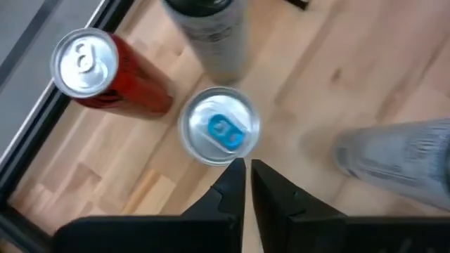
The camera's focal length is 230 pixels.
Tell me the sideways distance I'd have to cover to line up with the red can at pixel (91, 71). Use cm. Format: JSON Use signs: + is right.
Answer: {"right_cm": -11.1}
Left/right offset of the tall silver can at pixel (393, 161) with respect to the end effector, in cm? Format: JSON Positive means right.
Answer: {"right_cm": 10.2}
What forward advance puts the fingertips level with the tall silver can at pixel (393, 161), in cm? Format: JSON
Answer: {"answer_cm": 3.9}
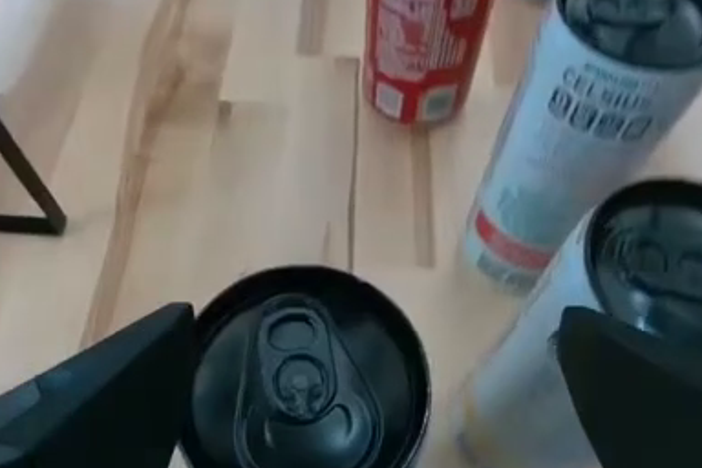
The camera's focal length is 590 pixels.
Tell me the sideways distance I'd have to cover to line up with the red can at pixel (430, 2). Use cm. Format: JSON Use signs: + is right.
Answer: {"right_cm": 3.9}
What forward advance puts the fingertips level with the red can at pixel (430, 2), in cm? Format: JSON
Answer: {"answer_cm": 20.5}
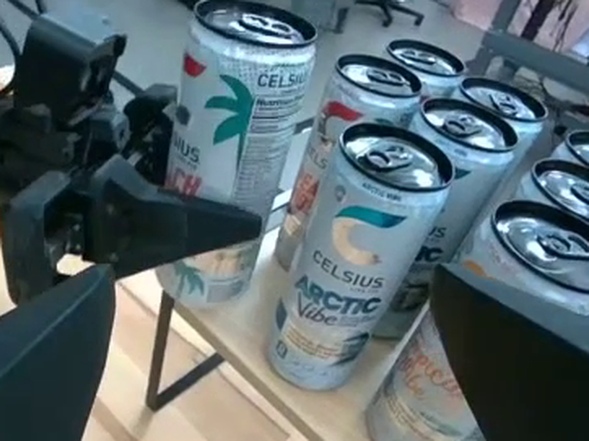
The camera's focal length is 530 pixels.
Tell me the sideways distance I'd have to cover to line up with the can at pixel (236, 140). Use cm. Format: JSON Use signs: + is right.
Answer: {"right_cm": -1.1}
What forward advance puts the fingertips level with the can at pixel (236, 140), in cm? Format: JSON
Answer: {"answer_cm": 12.9}
